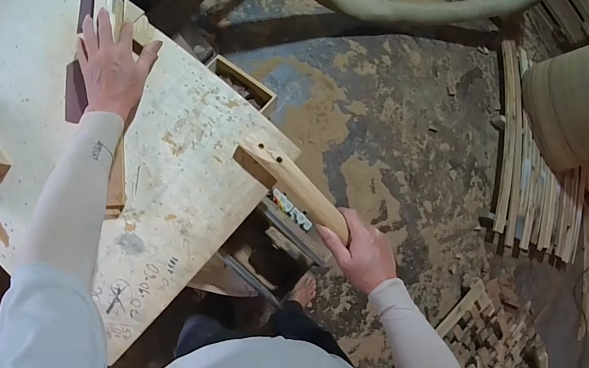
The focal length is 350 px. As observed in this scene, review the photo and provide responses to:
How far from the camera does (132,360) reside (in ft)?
4.630

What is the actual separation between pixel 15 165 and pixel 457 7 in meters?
2.234

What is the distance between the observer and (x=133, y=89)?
0.473 metres

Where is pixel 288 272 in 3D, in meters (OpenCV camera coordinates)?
(-0.010, 0.211, 0.826)

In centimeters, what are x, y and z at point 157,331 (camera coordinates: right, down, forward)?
(-57.1, 63.9, 133.4)

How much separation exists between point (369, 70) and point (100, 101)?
1488 millimetres

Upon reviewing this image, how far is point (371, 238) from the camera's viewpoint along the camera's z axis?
1.810 feet

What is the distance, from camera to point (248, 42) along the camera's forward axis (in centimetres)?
154.6

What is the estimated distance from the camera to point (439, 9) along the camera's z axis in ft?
5.609

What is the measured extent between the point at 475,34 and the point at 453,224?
52.44 inches

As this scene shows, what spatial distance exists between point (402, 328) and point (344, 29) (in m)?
1.464

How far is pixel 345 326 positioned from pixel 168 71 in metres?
1.422

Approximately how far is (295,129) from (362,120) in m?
0.348

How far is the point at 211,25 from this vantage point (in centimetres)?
152.0

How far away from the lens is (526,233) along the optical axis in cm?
178.6

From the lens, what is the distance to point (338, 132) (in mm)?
1622

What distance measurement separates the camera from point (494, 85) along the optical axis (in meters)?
1.949

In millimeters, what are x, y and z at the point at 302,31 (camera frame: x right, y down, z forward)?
(76, -735, 1597)

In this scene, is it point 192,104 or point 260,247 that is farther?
point 260,247
